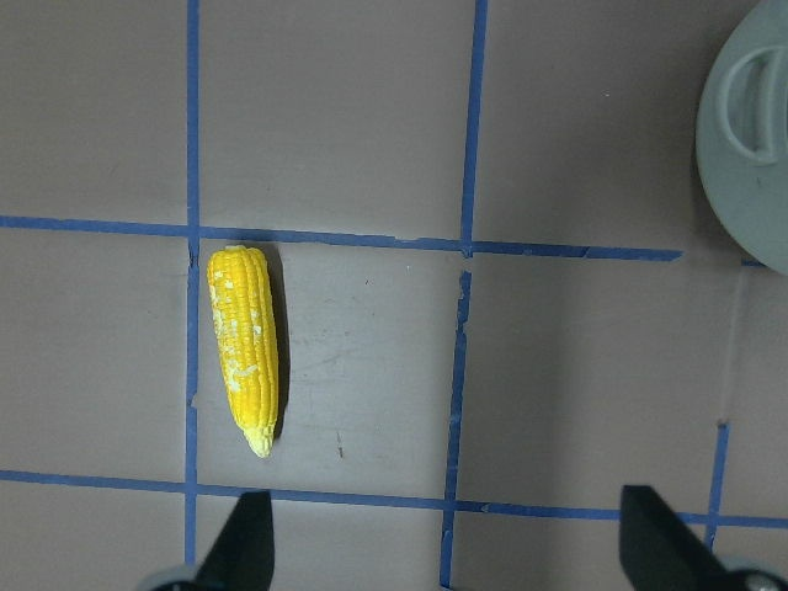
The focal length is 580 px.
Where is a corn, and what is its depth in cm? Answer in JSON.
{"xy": [239, 286], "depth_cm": 46.2}
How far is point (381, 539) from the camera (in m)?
0.53
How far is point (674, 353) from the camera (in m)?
0.50
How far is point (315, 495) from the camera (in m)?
0.53
